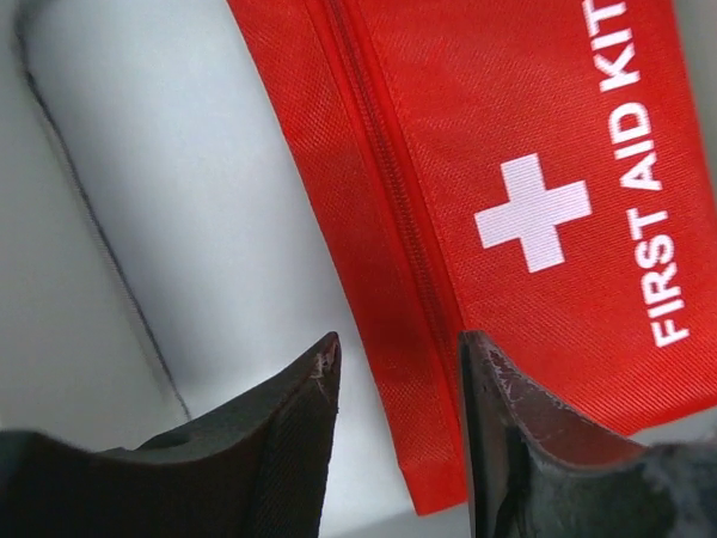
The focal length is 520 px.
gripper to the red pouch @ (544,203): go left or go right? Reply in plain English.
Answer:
The lateral correction needed for the red pouch @ (544,203) is to the right.
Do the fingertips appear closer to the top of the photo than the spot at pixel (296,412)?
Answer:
Yes.
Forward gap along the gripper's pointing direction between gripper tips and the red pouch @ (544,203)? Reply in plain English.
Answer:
Along the tool axis, the red pouch @ (544,203) sits beyond the tool tip by 4.0 centimetres.
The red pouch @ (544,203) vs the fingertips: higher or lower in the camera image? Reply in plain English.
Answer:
In the camera image, the red pouch @ (544,203) appears higher than the fingertips.
